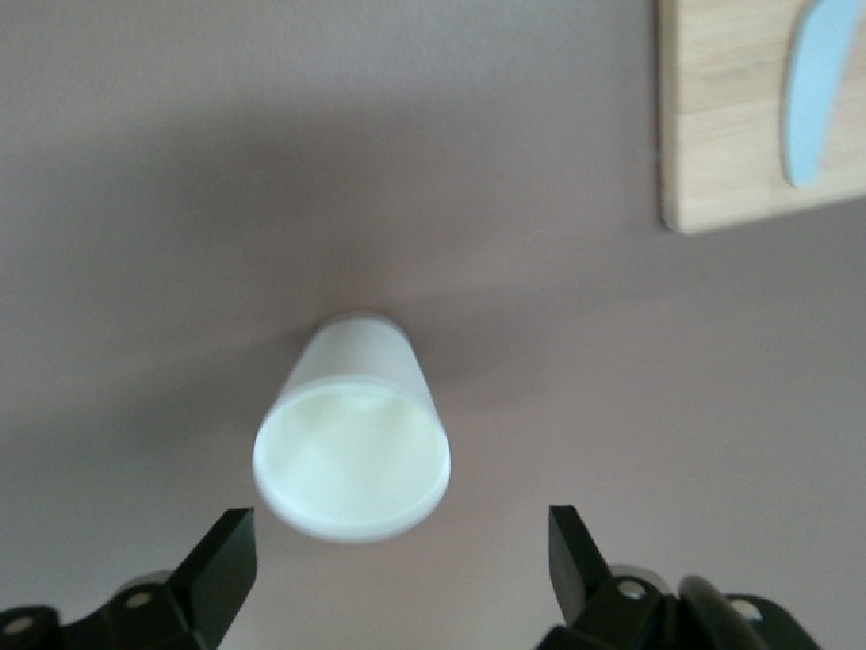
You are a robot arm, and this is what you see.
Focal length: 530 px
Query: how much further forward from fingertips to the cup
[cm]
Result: 9.4
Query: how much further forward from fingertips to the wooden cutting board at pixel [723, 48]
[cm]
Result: 7.7
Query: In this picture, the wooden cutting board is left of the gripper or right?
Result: right
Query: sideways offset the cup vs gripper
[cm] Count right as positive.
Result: -3.1
